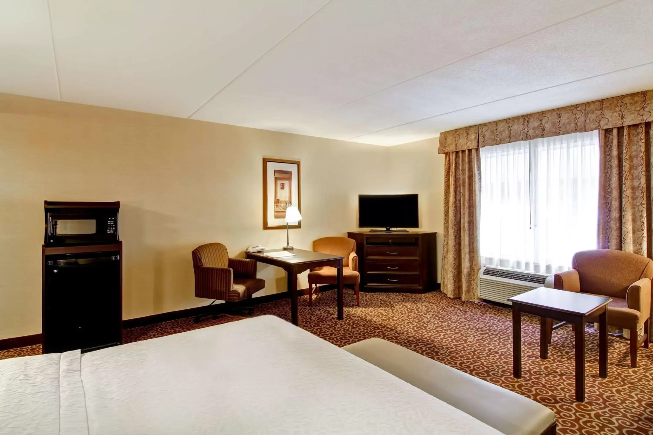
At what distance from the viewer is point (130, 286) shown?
3.88 meters

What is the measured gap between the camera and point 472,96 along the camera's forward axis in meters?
3.53

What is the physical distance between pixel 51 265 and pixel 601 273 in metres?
5.38

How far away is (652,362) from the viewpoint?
2928mm

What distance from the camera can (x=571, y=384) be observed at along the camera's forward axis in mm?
2562

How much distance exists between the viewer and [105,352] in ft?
5.66

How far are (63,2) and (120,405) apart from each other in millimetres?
2148

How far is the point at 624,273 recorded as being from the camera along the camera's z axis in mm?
3342

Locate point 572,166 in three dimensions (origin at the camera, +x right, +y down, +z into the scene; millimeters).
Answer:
(2954, -608, 4012)

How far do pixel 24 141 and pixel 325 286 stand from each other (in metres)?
4.31

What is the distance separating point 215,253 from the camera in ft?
14.1

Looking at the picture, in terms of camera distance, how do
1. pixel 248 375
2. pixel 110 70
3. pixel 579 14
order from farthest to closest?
pixel 110 70 > pixel 579 14 > pixel 248 375

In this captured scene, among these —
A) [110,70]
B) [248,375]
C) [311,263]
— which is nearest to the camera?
[248,375]

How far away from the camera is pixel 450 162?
5.22 m

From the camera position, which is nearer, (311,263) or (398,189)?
(311,263)

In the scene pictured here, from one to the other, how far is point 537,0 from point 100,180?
421 centimetres

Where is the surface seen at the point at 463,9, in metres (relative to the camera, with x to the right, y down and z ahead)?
(0.81, -1.24, 1.99)

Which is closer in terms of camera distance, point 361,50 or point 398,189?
point 361,50

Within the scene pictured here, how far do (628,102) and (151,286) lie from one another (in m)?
5.64

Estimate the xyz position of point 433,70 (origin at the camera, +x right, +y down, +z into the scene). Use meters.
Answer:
(0.92, -1.26, 2.87)

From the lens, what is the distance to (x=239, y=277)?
176 inches

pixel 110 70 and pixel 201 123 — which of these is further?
pixel 201 123

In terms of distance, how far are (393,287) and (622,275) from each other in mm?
2854
